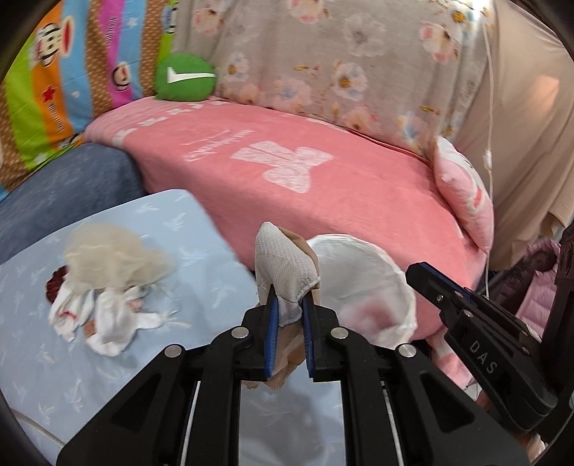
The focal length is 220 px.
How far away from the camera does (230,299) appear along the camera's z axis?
0.296 metres

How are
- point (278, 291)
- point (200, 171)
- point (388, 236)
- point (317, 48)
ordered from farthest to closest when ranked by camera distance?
point (317, 48) → point (200, 171) → point (388, 236) → point (278, 291)

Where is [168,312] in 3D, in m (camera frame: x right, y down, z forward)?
(-0.170, 0.107, 0.255)

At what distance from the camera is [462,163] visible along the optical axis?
1.863ft

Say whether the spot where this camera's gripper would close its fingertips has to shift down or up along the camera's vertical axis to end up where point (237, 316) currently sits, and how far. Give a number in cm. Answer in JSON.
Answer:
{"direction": "down", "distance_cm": 7.7}

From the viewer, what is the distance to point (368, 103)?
0.785 meters

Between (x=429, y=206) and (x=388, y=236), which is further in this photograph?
(x=429, y=206)

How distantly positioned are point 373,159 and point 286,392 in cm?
72.8

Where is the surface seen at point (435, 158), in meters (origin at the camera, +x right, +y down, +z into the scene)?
(0.543, -0.287, 0.674)

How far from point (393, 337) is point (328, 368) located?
319mm

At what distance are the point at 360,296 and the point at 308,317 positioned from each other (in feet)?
1.385

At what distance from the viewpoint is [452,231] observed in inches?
19.84

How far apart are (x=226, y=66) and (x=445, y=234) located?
47.16 inches

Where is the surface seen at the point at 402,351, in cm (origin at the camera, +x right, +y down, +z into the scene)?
(3.9, 4.2, 6.3)

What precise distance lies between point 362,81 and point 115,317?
104.1cm

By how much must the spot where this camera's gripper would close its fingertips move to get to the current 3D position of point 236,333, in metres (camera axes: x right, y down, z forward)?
(-0.021, 0.003, -0.055)

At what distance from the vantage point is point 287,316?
0.384 feet

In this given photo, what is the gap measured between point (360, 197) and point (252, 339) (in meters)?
0.484

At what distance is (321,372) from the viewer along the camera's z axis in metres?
0.063

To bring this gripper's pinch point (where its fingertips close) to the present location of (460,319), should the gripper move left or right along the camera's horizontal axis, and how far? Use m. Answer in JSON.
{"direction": "right", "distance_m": 0.083}

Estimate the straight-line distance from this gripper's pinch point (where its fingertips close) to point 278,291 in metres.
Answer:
0.016

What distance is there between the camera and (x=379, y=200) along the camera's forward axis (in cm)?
51.7

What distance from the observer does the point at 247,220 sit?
19.10 inches

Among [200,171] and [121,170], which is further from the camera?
[121,170]

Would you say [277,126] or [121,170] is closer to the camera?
[121,170]

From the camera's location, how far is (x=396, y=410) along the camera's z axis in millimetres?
49

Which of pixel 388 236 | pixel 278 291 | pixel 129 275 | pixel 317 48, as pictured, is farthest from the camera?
pixel 317 48
